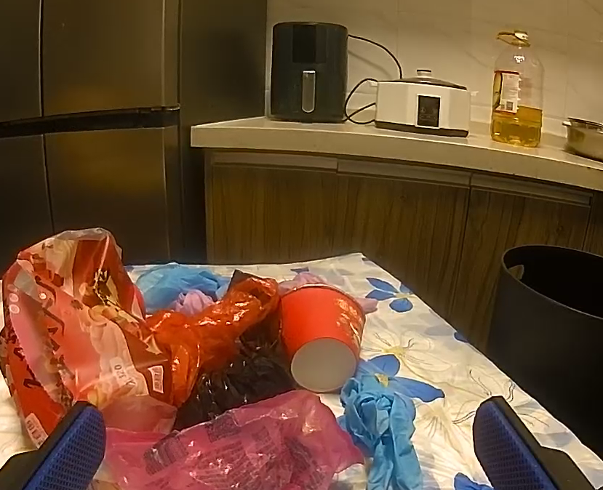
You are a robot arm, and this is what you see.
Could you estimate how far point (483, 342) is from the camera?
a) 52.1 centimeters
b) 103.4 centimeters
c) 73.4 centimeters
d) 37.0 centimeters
b)
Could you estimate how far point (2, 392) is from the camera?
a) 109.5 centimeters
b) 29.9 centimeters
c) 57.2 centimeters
b)
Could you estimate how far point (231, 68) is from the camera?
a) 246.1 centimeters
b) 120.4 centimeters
b)
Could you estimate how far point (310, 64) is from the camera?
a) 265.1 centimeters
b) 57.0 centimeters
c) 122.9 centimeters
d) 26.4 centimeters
c)
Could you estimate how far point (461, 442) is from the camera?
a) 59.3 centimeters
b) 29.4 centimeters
b)
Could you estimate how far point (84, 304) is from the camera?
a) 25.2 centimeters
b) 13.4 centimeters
a)
